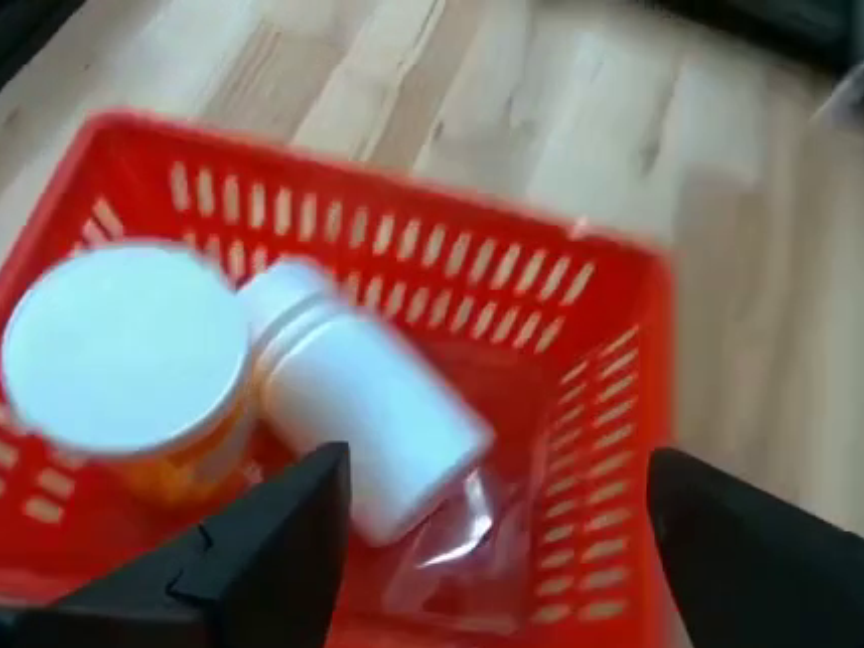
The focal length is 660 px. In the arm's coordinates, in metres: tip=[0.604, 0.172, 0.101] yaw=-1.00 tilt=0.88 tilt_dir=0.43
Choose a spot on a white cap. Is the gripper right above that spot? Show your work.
White cap: pixel (125, 341)
Where the gripper would land: (440, 581)
Error right in the picture ≈ -0.070 m
Error up in the picture ≈ 0.027 m
Picture right, in the arm's axes = (cos(yaw), sin(yaw)) = (cos(-1.00), sin(-1.00)) = (0.540, -0.841)
Picture up, in the arm's axes = (-sin(yaw), cos(yaw)) = (0.841, 0.540)
Move = error right × picture right + error up × picture up = -0.070 × (0.540, -0.841) + 0.027 × (0.841, 0.540) = (-0.015, 0.073) m
Goal = tip + move = (0.604, 0.172) + (-0.015, 0.073) = (0.589, 0.245) m
Length of the move = √((-0.015)² + 0.073²) = 0.075 m
Lined up (within 0.02 m)? 0.075 ≥ 0.02, so no
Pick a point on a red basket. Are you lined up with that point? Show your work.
Red basket: pixel (528, 300)
Where the gripper would land: (440, 581)
Error right in the picture ≈ 0.021 m
Error up in the picture ≈ 0.073 m
Picture right, in the arm's axes = (cos(yaw), sin(yaw)) = (cos(-1.00), sin(-1.00)) = (0.540, -0.841)
Picture up, in the arm's axes = (-sin(yaw), cos(yaw)) = (0.841, 0.540)
Move = error right × picture right + error up × picture up = 0.021 × (0.540, -0.841) + 0.073 × (0.841, 0.540) = (0.073, 0.022) m
Goal = tip + move = (0.604, 0.172) + (0.073, 0.022) = (0.677, 0.194) m
Length of the move = √(0.073² + 0.022²) = 0.076 m
Lined up (within 0.02 m)? 0.076 ≥ 0.02, so no
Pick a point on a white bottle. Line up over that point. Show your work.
White bottle: pixel (353, 389)
Where the gripper would land: (440, 581)
Error right in the picture ≈ -0.027 m
Error up in the picture ≈ 0.035 m
Picture right, in the arm's axes = (cos(yaw), sin(yaw)) = (cos(-1.00), sin(-1.00)) = (0.540, -0.841)
Picture up, in the arm's axes = (-sin(yaw), cos(yaw)) = (0.841, 0.540)
Move = error right × picture right + error up × picture up = -0.027 × (0.540, -0.841) + 0.035 × (0.841, 0.540) = (0.015, 0.042) m
Goal = tip + move = (0.604, 0.172) + (0.015, 0.042) = (0.619, 0.214) m
Length of the move = √(0.015² + 0.042²) = 0.045 m
Lined up before the move (within 0.02 m)? 0.045 ≥ 0.02, so no
